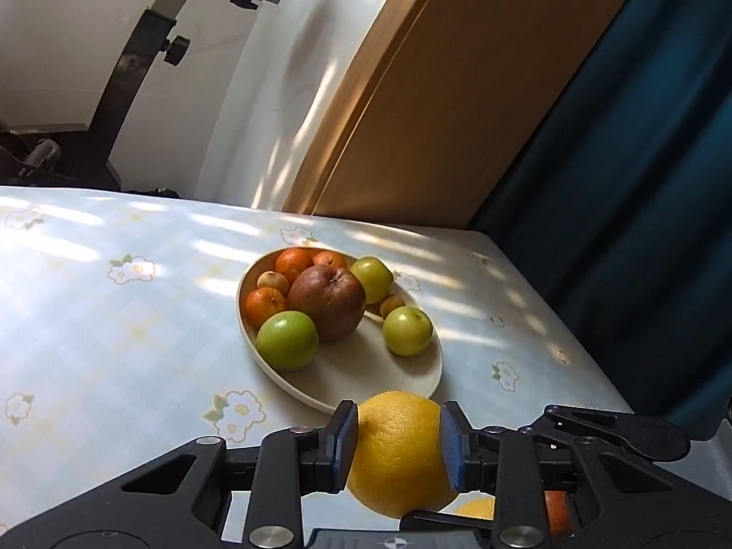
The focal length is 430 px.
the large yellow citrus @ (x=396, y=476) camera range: 15.1 centimetres
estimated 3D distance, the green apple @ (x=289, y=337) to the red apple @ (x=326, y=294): 5.2 centimetres
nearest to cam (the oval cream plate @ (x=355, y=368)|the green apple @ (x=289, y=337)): the green apple
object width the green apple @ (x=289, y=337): 4.8 centimetres
